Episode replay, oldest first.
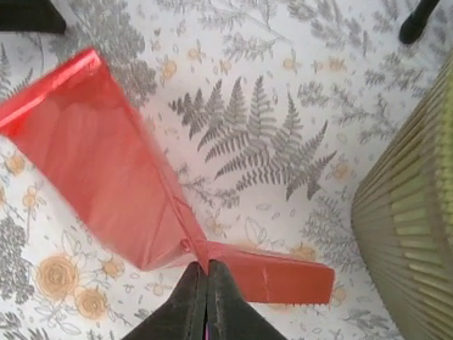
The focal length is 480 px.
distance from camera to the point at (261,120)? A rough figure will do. Close to 0.44 m.
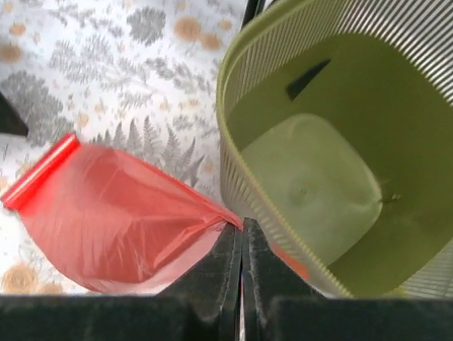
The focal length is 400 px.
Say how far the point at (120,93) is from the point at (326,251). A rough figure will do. Estimated: 0.36 m.
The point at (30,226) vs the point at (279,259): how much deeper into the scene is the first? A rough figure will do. 0.40 m more distance.
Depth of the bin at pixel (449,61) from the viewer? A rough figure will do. Somewhere near 0.34 m.
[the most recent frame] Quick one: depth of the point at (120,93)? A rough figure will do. The camera is 0.57 m from the point at (120,93).
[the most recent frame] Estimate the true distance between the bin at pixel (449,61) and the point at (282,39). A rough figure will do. Best guess: 0.16 m.
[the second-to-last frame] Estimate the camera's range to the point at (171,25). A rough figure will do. 0.46 m, roughly.
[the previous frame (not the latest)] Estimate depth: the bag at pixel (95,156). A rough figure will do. Estimated at 0.41 m.
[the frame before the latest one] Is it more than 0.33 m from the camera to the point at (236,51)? Yes.
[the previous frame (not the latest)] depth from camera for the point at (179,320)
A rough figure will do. About 0.09 m from the camera.
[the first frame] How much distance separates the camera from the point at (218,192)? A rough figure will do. I'd estimate 0.43 m.
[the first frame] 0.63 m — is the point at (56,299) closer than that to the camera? Yes.
